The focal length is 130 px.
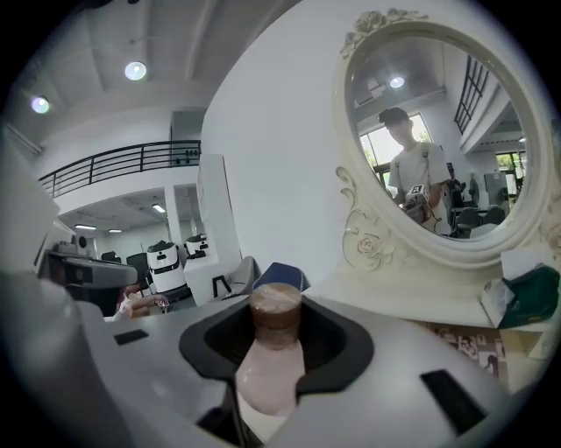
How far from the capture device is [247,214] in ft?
3.223

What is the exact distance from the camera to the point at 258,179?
0.760 meters

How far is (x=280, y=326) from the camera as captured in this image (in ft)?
0.241

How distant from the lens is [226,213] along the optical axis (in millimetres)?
1268

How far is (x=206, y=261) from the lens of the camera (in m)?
1.322

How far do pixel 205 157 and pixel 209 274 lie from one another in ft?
3.877

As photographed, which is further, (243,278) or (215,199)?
(215,199)

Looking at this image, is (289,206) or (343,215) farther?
(289,206)

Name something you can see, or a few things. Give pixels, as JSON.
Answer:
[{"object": "small container", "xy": [271, 367]}]

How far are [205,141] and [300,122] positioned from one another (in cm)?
266.8

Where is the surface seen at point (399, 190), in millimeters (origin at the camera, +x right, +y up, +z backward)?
(276, 86, -243)

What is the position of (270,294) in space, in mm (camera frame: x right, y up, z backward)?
(-8, -47, -86)

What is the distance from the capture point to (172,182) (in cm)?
242.0

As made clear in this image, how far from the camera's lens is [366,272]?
325mm

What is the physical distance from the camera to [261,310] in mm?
74

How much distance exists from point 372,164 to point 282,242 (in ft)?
1.721

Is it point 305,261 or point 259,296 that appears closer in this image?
point 259,296

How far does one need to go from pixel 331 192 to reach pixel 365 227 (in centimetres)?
15.6
